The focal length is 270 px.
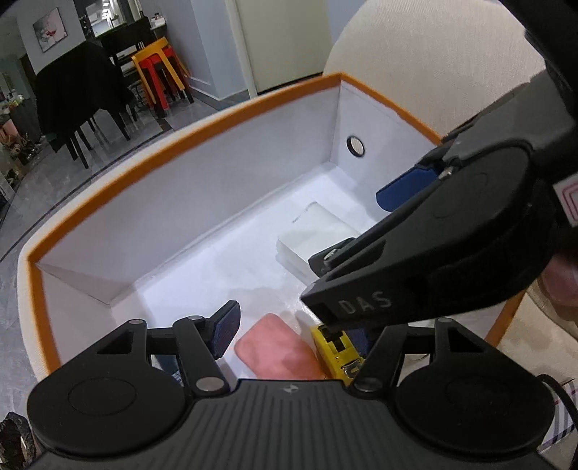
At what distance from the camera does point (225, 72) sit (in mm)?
1369

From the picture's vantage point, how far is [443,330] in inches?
3.18

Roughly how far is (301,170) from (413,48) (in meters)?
0.229

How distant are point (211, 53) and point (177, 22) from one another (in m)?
0.483

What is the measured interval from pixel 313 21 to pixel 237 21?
0.552 metres

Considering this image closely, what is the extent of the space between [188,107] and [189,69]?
294mm

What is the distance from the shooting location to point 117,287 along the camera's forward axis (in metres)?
0.216

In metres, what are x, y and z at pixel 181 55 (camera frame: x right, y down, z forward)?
(-0.809, -1.383, 1.530)

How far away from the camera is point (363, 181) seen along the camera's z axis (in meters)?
0.265

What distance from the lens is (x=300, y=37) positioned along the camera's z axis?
142.0 cm

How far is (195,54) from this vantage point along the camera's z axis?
1334 mm

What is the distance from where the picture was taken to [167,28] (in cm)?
144.5

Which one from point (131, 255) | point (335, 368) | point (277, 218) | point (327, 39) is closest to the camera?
point (335, 368)

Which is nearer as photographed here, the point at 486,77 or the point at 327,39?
the point at 486,77

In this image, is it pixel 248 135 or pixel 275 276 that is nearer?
pixel 248 135

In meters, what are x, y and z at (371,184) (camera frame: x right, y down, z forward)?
(0.081, -0.057, 0.257)

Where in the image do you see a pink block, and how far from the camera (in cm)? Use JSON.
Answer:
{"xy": [278, 353], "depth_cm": 16.5}

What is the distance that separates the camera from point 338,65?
0.367m
